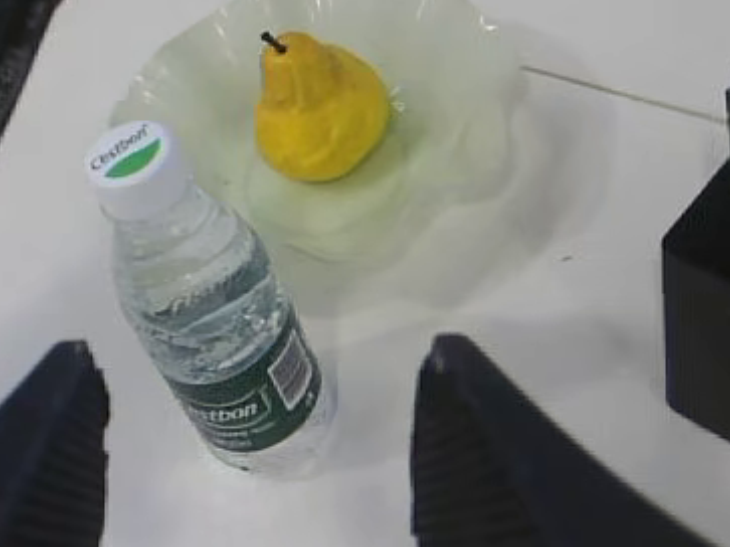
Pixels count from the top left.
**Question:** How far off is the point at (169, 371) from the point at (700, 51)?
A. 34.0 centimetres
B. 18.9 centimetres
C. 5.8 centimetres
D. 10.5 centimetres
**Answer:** A.

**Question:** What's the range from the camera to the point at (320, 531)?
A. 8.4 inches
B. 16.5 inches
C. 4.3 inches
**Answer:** B.

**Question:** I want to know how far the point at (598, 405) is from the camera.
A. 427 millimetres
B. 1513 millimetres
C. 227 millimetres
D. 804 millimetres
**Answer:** A.

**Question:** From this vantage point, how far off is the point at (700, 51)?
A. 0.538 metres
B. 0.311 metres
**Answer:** A.

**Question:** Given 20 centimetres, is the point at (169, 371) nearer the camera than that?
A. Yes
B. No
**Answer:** B.

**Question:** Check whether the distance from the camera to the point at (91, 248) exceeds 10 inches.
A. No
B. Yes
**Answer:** B.

